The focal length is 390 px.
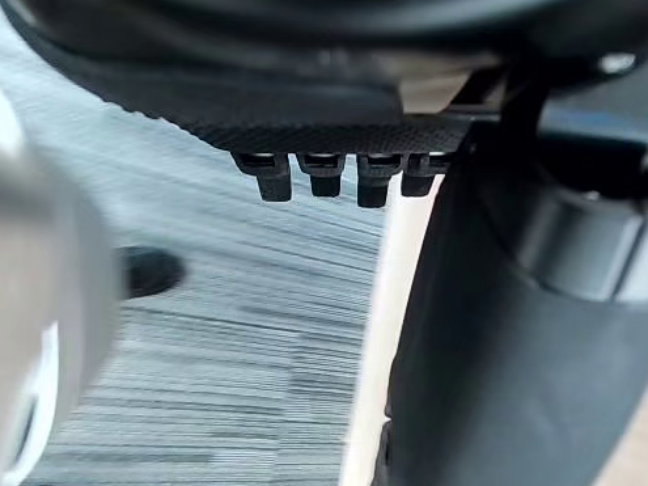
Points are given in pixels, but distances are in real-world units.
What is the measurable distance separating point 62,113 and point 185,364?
1.194 ft

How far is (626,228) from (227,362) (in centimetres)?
58.6

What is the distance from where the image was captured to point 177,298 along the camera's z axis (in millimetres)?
557

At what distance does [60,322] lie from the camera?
0.167 meters

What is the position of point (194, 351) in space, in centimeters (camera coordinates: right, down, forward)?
(-18.4, 15.5, 55.9)

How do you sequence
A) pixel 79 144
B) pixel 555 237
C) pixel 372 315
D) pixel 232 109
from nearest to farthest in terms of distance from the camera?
pixel 555 237, pixel 232 109, pixel 79 144, pixel 372 315

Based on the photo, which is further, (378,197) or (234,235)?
(234,235)

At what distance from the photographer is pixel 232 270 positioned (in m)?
0.585

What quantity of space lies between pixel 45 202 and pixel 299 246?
47.1cm

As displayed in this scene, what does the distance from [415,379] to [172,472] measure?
1.982 feet

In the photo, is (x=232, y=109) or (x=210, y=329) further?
(x=210, y=329)

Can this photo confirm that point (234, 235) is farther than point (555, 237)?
Yes

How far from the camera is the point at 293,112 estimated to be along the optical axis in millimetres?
62

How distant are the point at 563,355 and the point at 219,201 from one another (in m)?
0.576

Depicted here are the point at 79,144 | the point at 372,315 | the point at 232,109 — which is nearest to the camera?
the point at 232,109

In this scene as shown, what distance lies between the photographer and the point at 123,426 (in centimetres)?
52.1

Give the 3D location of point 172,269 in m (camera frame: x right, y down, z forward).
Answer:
(-0.211, 0.037, 0.558)

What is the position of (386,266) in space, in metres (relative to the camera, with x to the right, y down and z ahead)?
(0.107, 0.040, 0.654)

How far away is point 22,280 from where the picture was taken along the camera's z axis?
14.0cm

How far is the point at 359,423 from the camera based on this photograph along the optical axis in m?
0.614

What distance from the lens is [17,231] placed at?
137 mm

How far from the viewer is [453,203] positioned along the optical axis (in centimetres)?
5.3

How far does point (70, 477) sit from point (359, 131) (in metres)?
0.622
